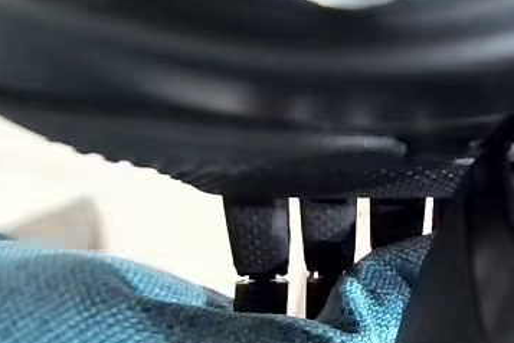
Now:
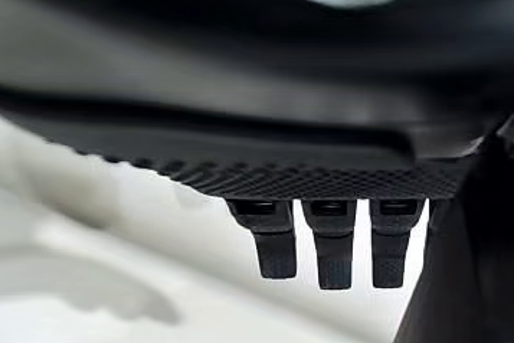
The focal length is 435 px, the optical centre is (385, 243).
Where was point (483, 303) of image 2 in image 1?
on the gripper
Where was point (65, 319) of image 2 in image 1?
hidden
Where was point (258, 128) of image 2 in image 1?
on the gripper
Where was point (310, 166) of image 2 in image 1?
on the gripper
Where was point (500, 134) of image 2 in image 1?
on the gripper
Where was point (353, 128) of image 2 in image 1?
on the gripper
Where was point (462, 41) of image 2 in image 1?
on the gripper
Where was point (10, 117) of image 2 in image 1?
on the gripper
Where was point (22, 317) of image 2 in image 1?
out of view
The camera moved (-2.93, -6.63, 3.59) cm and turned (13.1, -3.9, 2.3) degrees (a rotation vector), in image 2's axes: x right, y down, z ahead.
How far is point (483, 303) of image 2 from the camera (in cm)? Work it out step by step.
Same point in image 1: it moves with the camera, so can't triangulate
Depth ≈ 6.2 cm
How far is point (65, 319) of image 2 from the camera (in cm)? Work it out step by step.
Same point in image 1: hidden, so can't triangulate
Depth ≈ 26.7 cm
